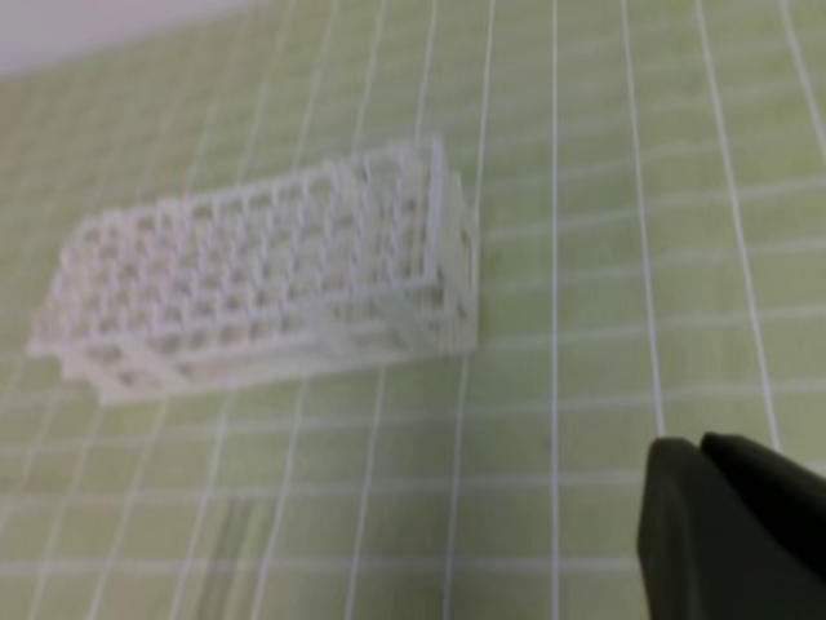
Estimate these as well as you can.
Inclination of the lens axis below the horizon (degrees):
48
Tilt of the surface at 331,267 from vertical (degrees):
86
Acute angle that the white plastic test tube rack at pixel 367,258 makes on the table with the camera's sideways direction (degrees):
6
